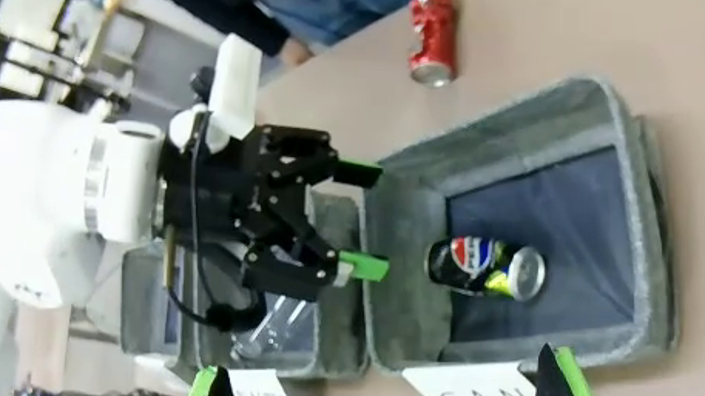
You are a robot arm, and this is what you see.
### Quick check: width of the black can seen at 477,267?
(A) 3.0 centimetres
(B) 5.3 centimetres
B

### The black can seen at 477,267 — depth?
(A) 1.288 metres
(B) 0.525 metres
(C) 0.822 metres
B

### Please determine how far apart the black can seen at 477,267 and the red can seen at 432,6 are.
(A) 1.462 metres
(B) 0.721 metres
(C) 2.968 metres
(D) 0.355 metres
D

